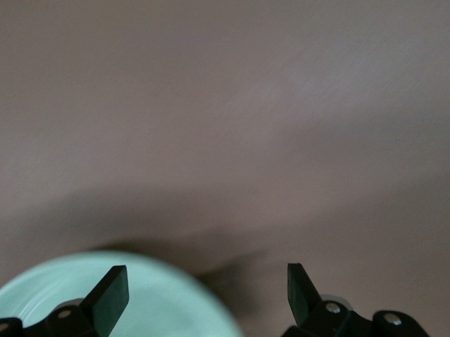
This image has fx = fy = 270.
Find the left/right offset of the green plate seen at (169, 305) relative to the tips of the gripper.
Options: 3.0 cm left | 3.0 cm right

3.0 cm left

Quick check: fingertips to the green plate, along the approach axis, how far?
Options: 5.3 cm | 10.3 cm | 20.2 cm | 2.7 cm

2.7 cm

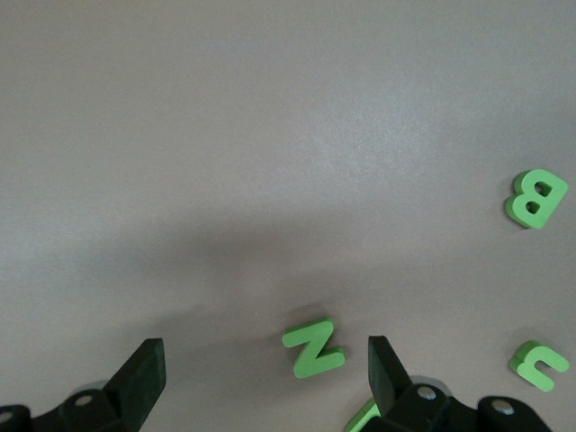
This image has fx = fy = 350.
Find the left/right offset of the small green letter seen at (541, 191) relative to the tips of the gripper.
Options: 15.8 cm right | 15.8 cm left

15.8 cm right

Quick check: fingertips to the small green letter seen at (541, 191), along the approach axis, how far?
Options: 6.4 cm | 9.0 cm | 4.5 cm | 12.8 cm

4.5 cm

